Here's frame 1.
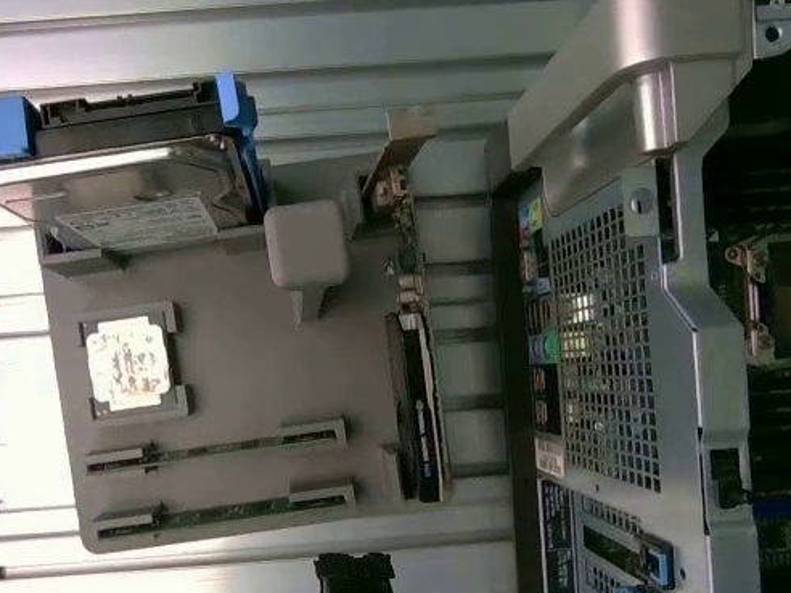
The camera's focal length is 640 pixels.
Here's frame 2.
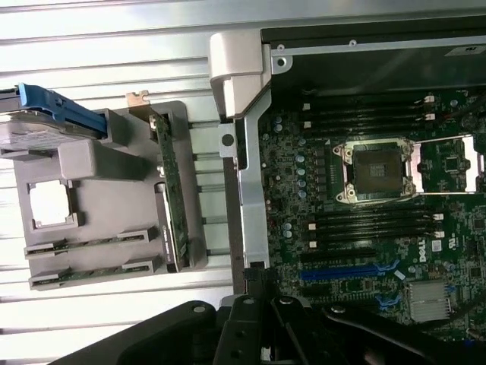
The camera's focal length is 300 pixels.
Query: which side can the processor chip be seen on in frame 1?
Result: left
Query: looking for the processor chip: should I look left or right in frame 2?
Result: right
